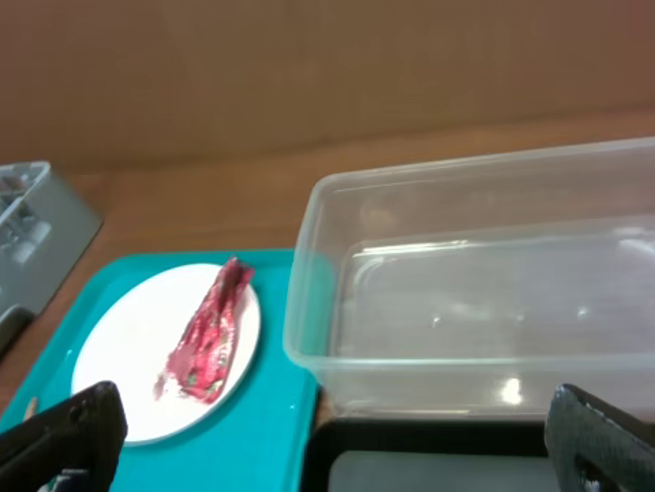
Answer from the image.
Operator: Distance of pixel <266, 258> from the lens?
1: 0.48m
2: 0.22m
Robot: 1
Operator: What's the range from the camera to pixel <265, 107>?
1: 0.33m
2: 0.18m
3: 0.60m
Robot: 3
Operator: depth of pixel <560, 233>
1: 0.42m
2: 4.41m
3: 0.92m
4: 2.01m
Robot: 1
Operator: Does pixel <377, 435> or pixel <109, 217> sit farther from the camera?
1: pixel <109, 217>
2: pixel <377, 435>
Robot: 1
